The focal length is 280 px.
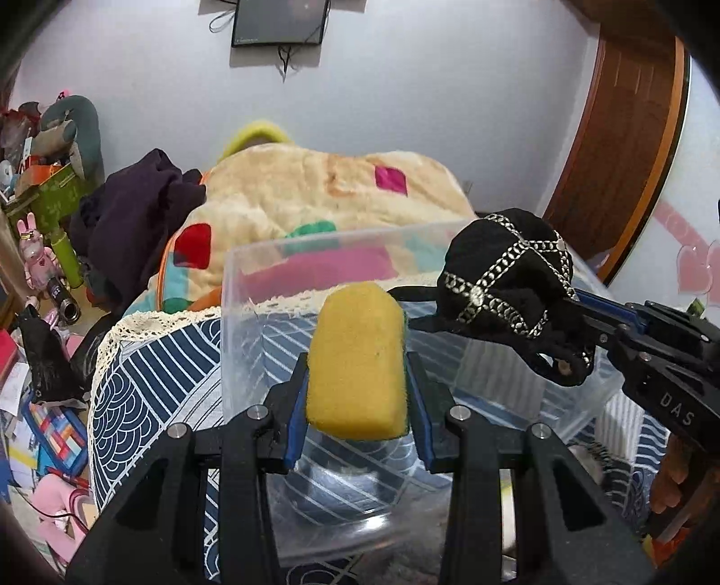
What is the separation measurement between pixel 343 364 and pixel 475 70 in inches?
67.98

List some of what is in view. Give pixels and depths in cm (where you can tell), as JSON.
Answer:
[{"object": "yellow sponge", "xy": [355, 359], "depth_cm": 9.6}, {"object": "clear plastic bin", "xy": [233, 323]}, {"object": "wooden door", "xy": [629, 134]}, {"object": "pouch", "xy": [509, 288], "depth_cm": 12.5}, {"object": "dark purple garment", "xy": [135, 215], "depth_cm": 36.4}]

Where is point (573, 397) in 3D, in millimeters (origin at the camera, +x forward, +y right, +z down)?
(164, 173, 87)

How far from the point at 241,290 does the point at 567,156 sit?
244.6 centimetres

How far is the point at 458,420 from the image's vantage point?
2.82 inches

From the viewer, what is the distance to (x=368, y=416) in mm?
83

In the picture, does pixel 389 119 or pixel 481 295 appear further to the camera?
pixel 389 119

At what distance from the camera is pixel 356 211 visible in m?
0.521

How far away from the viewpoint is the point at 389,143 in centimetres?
134.3

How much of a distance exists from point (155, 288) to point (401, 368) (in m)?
0.473

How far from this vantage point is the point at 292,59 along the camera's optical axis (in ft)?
2.946

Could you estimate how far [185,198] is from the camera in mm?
451

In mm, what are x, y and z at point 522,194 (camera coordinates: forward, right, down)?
(1825, 1282, -765)

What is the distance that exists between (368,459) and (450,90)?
1.649 meters

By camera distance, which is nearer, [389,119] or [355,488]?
[355,488]

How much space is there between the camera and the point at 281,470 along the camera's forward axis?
0.064m

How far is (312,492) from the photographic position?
4.93 inches

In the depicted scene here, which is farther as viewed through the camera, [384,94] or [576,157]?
[576,157]
